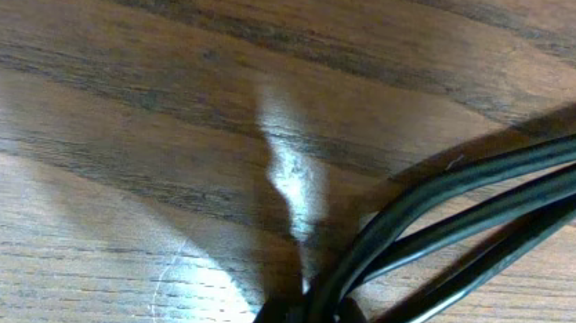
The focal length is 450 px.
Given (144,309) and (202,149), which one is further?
(144,309)

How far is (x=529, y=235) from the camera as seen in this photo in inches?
3.31

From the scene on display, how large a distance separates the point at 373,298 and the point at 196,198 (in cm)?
4.4

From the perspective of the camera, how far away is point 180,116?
2.57 inches

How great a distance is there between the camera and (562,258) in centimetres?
9.1

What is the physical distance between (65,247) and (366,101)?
5.6 cm

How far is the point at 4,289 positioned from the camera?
0.272 ft

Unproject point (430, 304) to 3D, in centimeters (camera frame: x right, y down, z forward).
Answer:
(3.0, 3.0, 9.3)

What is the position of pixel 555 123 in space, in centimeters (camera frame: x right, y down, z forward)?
(4.4, -0.6, 7.1)

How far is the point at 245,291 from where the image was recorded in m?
0.09

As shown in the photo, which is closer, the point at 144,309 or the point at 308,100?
the point at 308,100

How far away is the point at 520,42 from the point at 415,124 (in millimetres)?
19

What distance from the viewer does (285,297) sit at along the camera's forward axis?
0.09m

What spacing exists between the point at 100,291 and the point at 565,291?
0.326ft

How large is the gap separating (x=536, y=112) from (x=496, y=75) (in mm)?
11

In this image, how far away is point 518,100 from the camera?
68 millimetres

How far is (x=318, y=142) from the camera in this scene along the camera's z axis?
69 mm

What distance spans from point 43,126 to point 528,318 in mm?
108

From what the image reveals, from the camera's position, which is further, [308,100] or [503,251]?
[503,251]

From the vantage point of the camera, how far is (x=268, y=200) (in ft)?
0.25

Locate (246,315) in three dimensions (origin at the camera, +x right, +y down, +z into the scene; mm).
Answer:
(-8, 32, 93)
